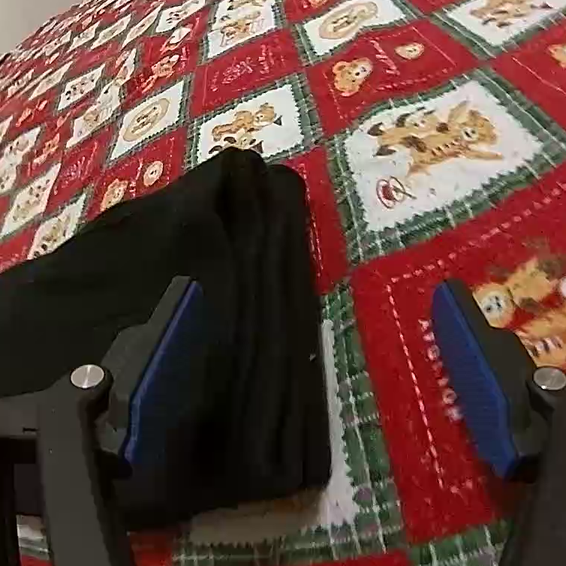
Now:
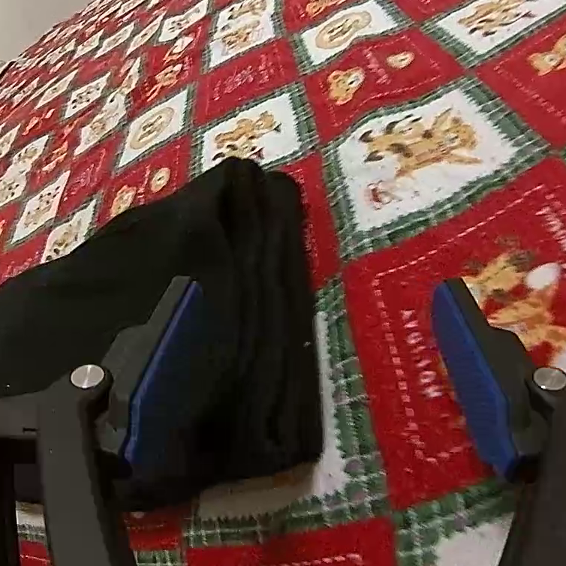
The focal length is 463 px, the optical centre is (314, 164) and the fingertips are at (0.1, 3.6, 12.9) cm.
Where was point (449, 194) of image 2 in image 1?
[468, 193]
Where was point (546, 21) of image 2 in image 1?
[565, 13]
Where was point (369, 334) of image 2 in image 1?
[381, 346]
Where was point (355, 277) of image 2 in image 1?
[365, 282]
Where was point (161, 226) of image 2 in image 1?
[154, 219]
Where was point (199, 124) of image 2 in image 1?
[195, 115]
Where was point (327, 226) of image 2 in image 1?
[334, 225]
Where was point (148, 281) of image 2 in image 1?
[139, 275]
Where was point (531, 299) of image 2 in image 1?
out of view
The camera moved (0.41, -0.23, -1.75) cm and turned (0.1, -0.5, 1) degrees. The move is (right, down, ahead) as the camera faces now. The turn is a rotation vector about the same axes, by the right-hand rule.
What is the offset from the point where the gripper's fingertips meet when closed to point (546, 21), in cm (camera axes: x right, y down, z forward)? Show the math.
Same point in image 1: (565, 13)
Lens distortion: too large to triangulate
Depth ≈ 23.3 cm
Right of the camera ≈ 13.4 cm
Down from the camera ≈ -8.2 cm
Offset = (right, down, depth) − fingertips = (13.4, -8.2, 23.3) − (0.1, 3.6, 12.9) = (13.3, -11.8, 10.4) cm
Between the fingers? no
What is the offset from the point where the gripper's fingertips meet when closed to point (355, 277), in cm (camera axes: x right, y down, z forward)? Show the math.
Same point in image 1: (365, 282)
Lens distortion: small
Corrected for the turn = (365, 282) rotated by (-0.1, 0.5, -1) degrees = (371, 282)
Disparity in x = 371 − 355 = 16 px
Pixels from centre = 371 − 314 = 57 px
Depth = (focal length × move right − pixels from centre × move ahead) / disparity = (463 × 0.41 − 57 × (-1.75)) / 16 = (189.83 − (-99.75)) / 16 = 289.58 / 16 = 18.1 cm
Right of the camera = (x − centre x) × depth / focal length = (355 − 314) × 18.1 / 463 = 1.6 cm
Down from the camera = (y − centre y) × depth / focal length = (277 − 164) × 18.1 / 463 = 4.4 cm
Offset = (right, down, depth) − fingertips = (1.6, 4.4, 18.1) − (0.1, 3.6, 12.9) = (1.5, 0.8, 5.2) cm
Between the fingers? no
